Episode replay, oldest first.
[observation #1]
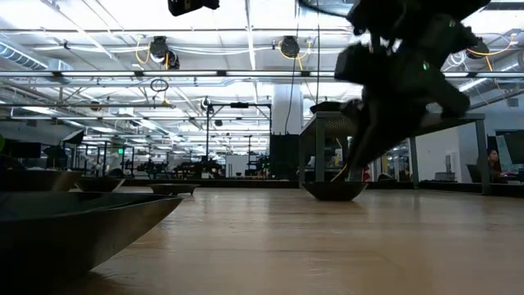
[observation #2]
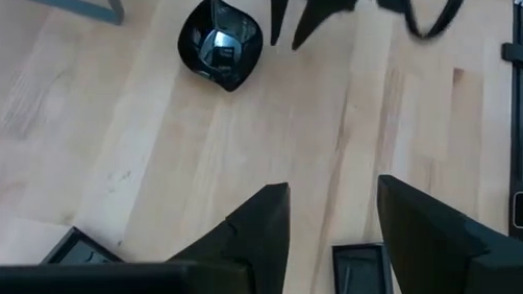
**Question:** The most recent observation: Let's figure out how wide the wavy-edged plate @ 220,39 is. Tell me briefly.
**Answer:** Width-wise, the wavy-edged plate @ 220,39 comes in at 81 mm.

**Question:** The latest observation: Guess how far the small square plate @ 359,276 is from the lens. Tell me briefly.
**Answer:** Looking through the camera, the small square plate @ 359,276 is about 341 mm away.

